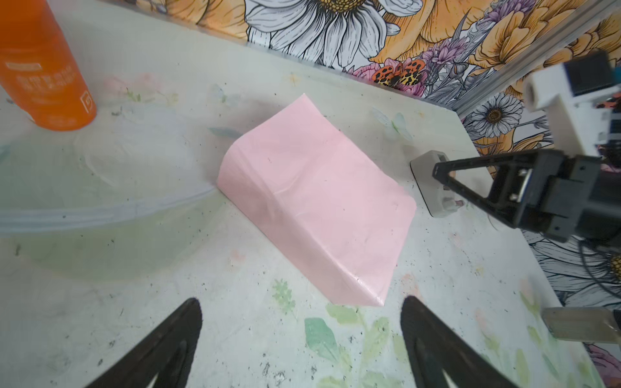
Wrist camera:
TCP lateral offset to the paper at pixel (315, 198): Right by 0.6 inches.
TCP to the paper at pixel (315, 198) along tool axis: 5.3 inches.
